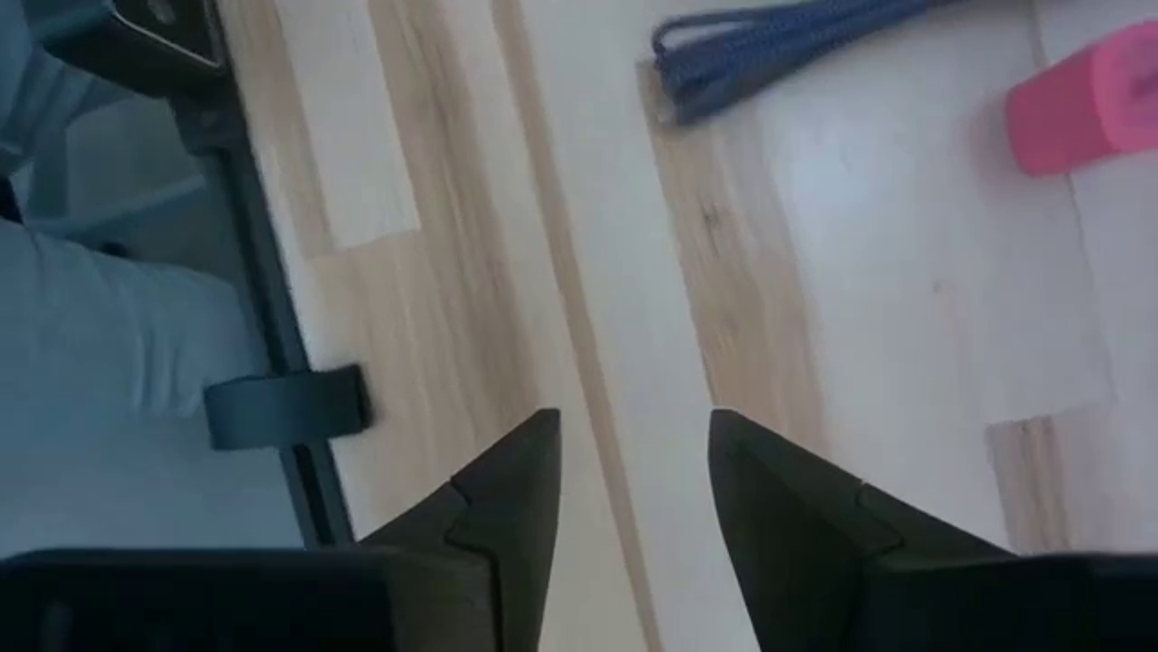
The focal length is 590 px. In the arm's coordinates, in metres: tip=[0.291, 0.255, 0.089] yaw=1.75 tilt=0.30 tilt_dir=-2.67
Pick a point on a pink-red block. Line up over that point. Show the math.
Pink-red block: pixel (1082, 109)
Where the gripper would land: (635, 361)
Error right in the picture ≈ 0.126 m
Error up in the picture ≈ 0.078 m
Picture right, in the arm's axes = (cos(yaw), sin(yaw)) = (cos(1.75), sin(1.75)) = (-0.178, 0.984)
Picture up, in the arm's axes = (-sin(yaw), cos(yaw)) = (-0.984, -0.178)
Move = error right × picture right + error up × picture up = 0.126 × (-0.178, 0.984) + 0.078 × (-0.984, -0.178) = (-0.099, 0.110) m
Goal = tip + move = (0.291, 0.255) + (-0.099, 0.110) = (0.192, 0.365) m
Length of the move = √((-0.099)² + 0.110²) = 0.148 m
Lined up before the move (within 0.02 m)? 0.148 ≥ 0.02, so no
